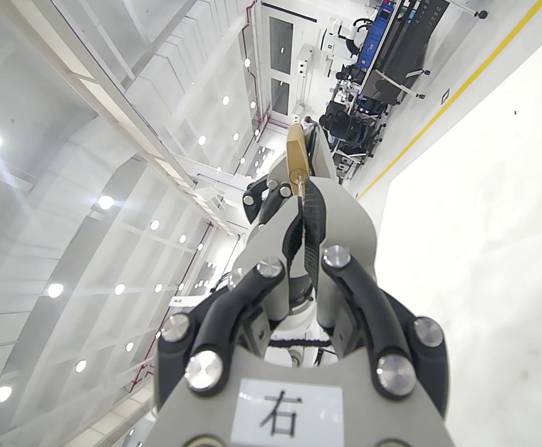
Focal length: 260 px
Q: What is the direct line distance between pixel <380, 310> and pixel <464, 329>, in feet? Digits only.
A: 1
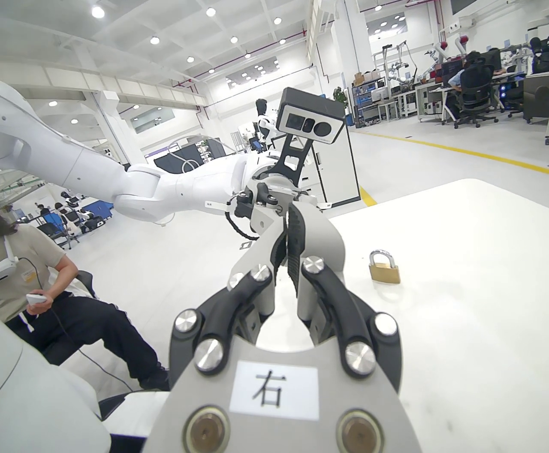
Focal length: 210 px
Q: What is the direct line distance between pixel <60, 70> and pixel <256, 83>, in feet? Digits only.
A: 16
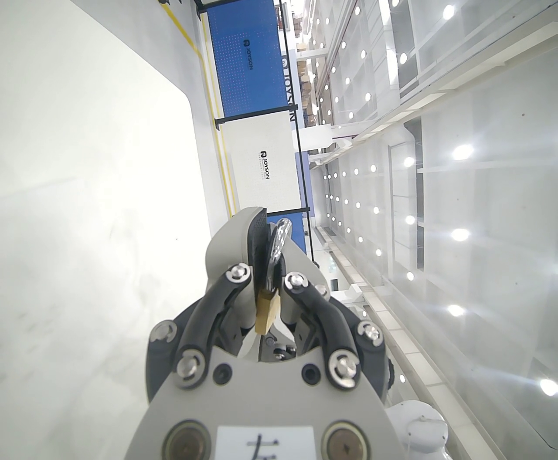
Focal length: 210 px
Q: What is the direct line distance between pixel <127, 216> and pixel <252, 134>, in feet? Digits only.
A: 10
